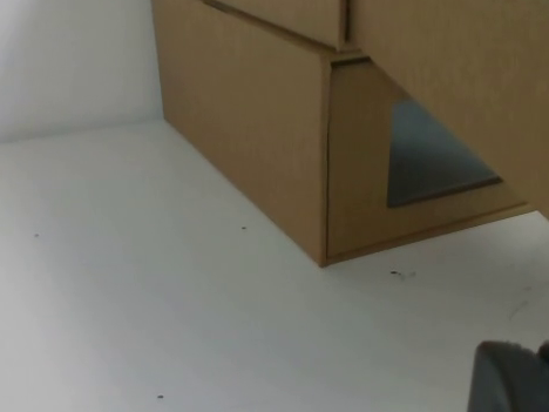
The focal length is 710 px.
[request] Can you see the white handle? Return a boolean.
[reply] false
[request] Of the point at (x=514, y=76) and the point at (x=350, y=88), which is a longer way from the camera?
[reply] point at (x=350, y=88)
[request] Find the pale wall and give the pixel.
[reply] (x=0, y=38)
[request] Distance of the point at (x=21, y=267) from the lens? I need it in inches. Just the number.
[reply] 19.1
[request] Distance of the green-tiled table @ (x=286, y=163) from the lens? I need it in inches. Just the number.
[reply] green-tiled table not found
